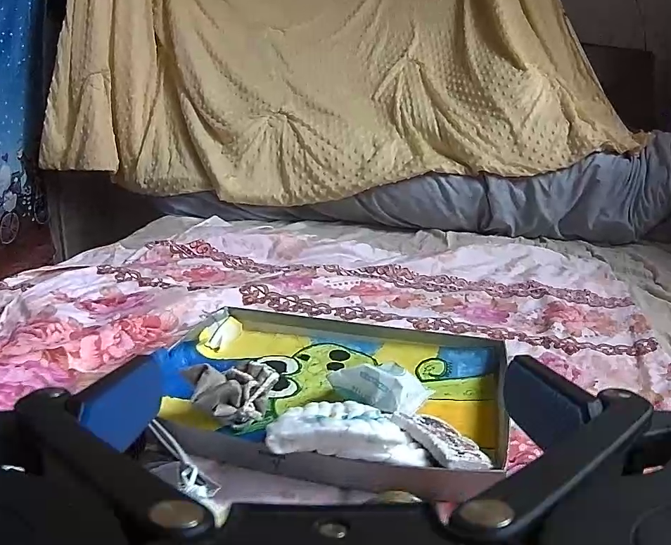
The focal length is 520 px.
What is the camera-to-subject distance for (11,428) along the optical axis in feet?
0.27

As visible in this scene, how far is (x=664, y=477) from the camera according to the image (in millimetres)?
58

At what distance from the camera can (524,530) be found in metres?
0.06

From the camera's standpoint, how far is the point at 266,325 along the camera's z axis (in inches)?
23.52

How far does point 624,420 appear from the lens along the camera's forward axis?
0.08m

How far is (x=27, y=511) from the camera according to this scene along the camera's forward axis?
0.05 metres

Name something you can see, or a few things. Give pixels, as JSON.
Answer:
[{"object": "white tissue pack", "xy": [374, 382]}, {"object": "folded white cloth", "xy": [339, 434]}, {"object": "white string", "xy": [188, 470]}, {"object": "crumpled grey sock", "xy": [230, 385]}]

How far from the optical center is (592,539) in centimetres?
4.9

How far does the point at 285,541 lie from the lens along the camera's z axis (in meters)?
0.05
